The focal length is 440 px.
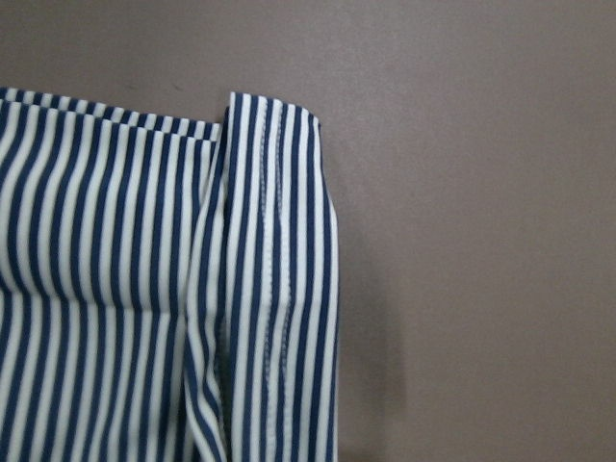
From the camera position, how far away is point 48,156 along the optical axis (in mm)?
158

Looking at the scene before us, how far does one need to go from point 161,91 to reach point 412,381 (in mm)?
158

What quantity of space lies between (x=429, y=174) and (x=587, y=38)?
0.438ft

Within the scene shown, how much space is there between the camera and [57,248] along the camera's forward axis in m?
0.151

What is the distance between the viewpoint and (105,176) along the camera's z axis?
0.161 m

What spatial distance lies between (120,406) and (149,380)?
0.041ft

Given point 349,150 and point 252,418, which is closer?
point 252,418

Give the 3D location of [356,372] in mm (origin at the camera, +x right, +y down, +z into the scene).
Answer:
(19, 58, 180)

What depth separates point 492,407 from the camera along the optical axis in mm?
191

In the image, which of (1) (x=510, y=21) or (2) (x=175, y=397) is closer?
(2) (x=175, y=397)

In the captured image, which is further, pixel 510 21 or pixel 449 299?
pixel 510 21

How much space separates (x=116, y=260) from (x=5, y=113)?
2.68 inches

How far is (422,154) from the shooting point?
206 millimetres

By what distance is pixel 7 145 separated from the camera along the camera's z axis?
0.156 meters

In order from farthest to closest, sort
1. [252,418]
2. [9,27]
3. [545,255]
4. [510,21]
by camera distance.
[510,21]
[545,255]
[9,27]
[252,418]

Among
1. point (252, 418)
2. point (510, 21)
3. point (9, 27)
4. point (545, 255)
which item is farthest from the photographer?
point (510, 21)

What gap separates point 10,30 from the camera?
0.562ft

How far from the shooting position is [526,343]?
7.92 inches

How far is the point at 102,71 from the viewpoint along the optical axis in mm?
177

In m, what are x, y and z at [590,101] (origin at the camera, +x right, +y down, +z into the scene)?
(0.150, -0.069, 0.237)

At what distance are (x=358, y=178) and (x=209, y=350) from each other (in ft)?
0.311

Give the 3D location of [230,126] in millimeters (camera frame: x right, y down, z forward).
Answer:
(-31, -41, 176)

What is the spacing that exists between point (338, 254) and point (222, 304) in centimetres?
4.8
